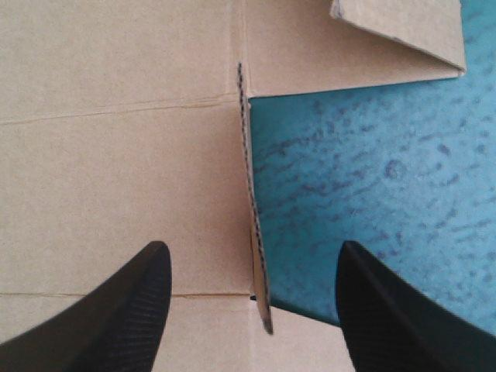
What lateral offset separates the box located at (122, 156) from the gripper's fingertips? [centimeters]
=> 7.0 left
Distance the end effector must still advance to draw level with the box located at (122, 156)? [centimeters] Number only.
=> 9.5
